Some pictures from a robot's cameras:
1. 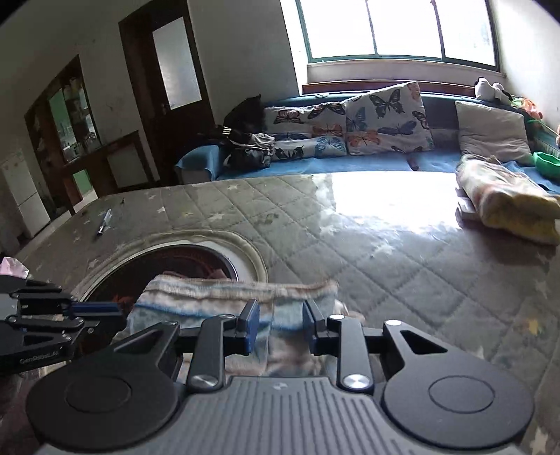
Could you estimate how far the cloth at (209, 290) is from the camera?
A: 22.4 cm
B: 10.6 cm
A
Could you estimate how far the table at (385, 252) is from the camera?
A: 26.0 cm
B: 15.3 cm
A
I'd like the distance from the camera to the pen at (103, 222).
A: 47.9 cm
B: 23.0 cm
A
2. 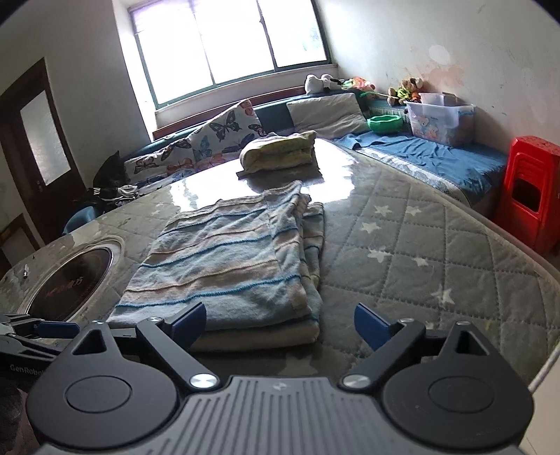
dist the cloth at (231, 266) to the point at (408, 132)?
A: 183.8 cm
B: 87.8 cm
A
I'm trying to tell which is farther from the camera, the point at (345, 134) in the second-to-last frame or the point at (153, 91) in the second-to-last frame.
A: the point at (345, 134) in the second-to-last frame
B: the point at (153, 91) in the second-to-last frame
B
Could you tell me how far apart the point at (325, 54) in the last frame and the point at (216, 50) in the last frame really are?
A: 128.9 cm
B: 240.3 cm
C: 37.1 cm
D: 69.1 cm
A
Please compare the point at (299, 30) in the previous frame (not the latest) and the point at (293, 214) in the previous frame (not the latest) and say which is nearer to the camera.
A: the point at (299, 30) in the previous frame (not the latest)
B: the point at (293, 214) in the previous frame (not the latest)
B
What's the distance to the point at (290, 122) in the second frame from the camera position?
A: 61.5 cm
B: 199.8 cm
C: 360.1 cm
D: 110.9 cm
B
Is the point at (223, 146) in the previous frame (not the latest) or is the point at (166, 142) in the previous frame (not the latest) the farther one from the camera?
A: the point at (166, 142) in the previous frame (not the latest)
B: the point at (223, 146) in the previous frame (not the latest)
A
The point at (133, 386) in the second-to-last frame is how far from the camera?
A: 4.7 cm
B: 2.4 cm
A
